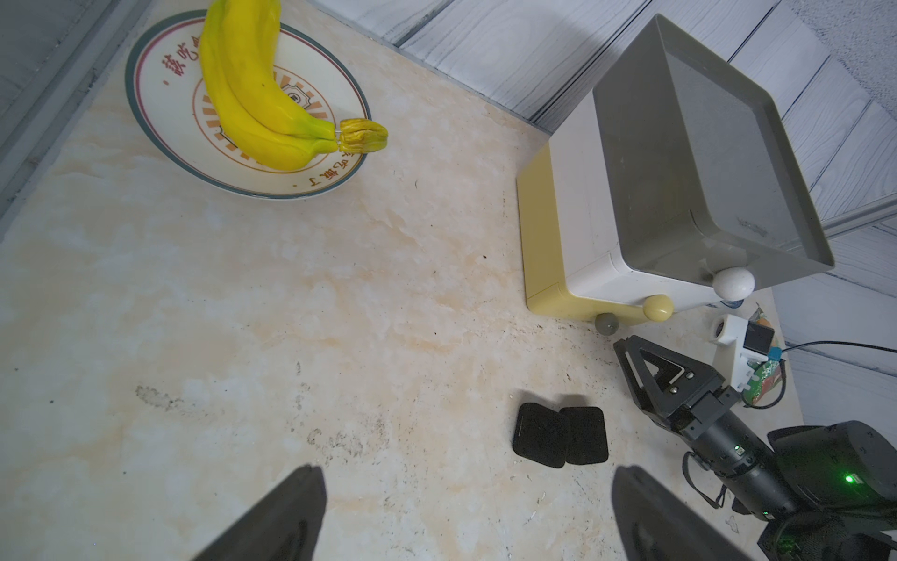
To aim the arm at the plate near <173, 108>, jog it 25.2cm to the left and 10.1cm up.
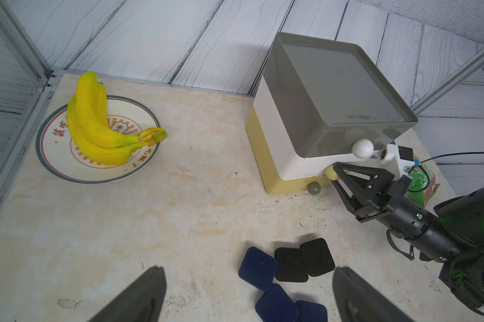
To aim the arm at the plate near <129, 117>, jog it 24.4cm to the left and 0.1cm up.
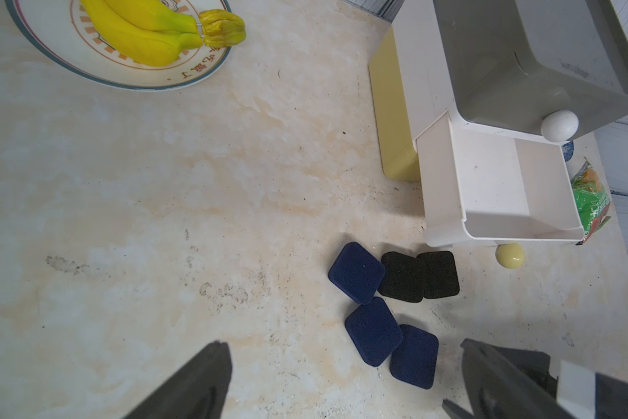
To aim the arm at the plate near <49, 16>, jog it 28.7cm to the left and 13.1cm up.
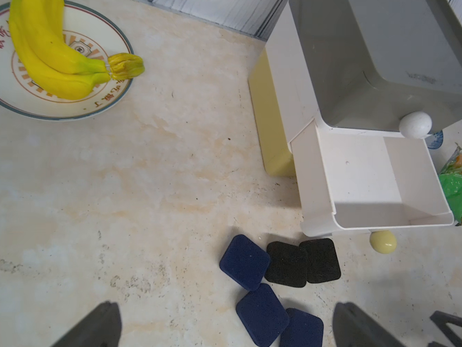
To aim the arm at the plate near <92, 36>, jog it 19.5cm to the left and 10.7cm up.
